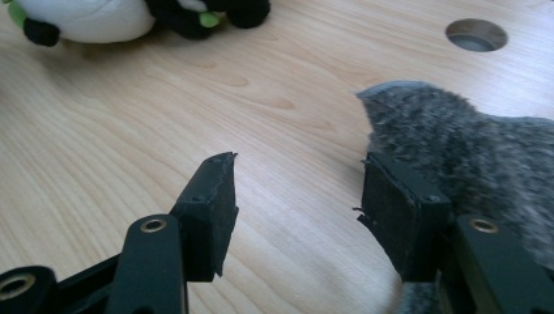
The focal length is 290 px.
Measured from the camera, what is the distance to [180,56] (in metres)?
0.278

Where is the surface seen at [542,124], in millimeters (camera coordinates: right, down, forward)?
(151, -18, 160)

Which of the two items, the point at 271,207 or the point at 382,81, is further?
the point at 382,81

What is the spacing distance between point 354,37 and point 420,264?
0.244 m

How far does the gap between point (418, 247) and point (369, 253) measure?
0.095 meters

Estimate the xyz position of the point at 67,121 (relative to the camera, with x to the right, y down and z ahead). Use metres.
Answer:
(-0.182, -0.031, 0.245)

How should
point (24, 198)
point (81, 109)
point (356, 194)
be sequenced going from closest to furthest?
1. point (356, 194)
2. point (24, 198)
3. point (81, 109)

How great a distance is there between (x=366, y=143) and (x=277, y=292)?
11.5 cm

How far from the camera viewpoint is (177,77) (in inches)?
10.29

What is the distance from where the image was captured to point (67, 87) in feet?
0.889

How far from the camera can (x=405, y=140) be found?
0.139 m

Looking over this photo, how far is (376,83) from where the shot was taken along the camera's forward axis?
0.233 meters

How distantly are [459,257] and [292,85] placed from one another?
0.651 ft

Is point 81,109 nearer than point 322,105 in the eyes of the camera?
No

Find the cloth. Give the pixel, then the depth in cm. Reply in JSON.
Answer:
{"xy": [457, 143], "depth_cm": 13.2}

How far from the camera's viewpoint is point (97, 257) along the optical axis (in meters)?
0.176

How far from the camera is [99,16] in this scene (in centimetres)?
24.1

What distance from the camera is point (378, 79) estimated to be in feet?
0.772
